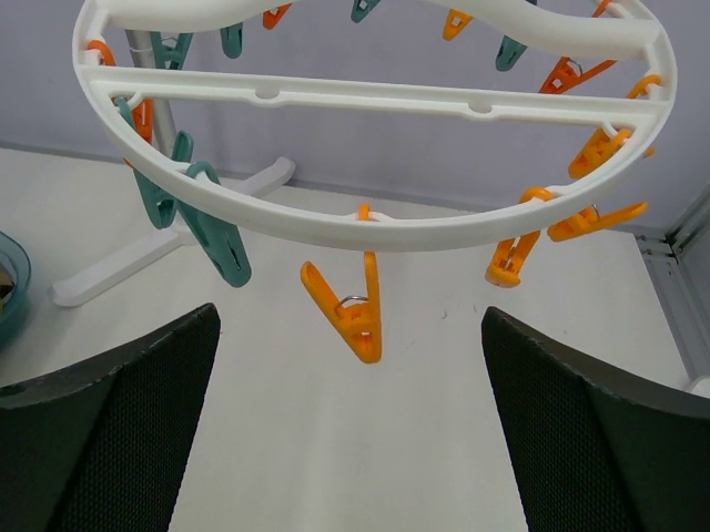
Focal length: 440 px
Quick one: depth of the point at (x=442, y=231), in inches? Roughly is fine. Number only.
7
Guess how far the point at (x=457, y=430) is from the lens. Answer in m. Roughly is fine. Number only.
0.45
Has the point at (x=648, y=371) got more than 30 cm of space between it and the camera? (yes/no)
yes
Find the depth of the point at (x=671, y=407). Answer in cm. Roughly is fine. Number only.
7
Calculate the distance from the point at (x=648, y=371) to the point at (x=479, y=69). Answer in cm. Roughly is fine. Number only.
42
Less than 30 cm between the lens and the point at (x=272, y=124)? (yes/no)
no
